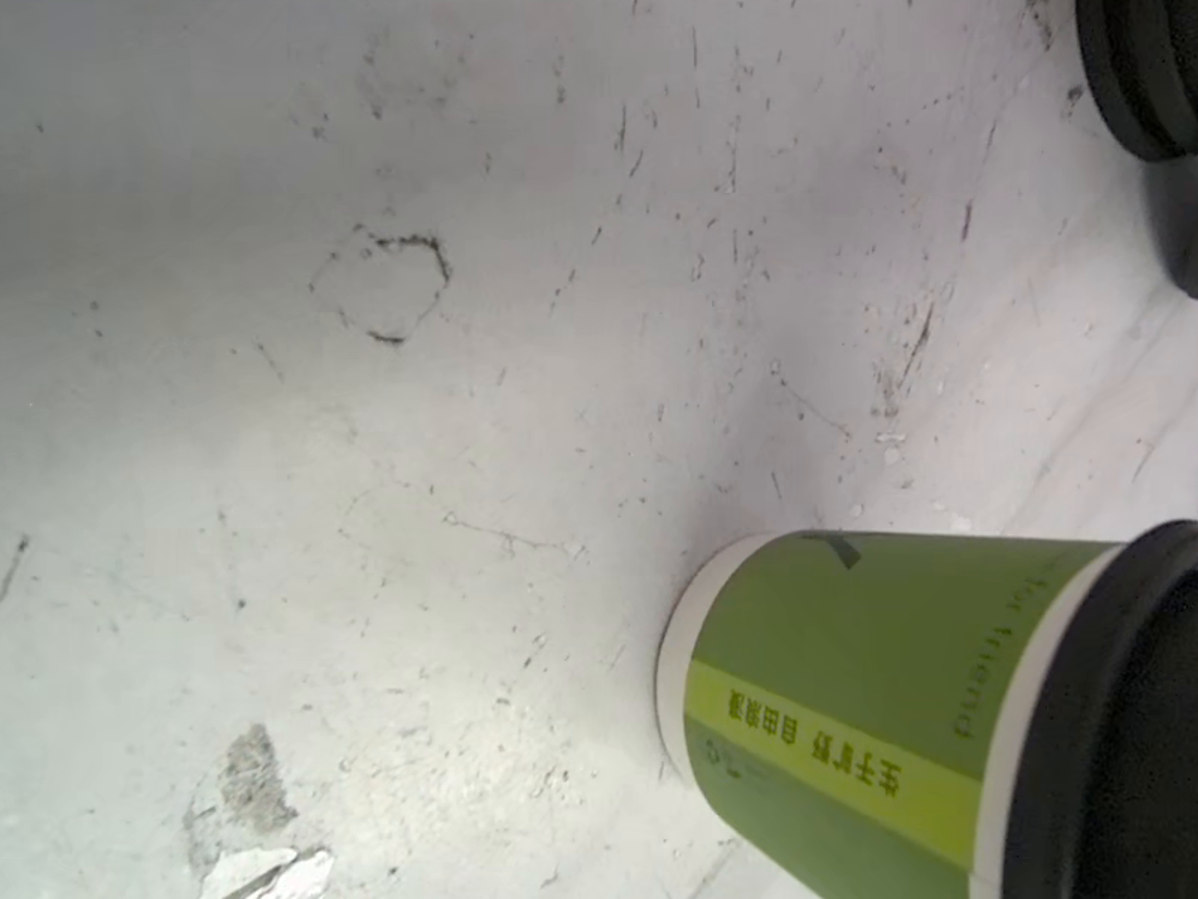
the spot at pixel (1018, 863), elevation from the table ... 10.5 cm
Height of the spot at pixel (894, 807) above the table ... 7.9 cm
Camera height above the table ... 18.5 cm
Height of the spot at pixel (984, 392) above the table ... 0.0 cm
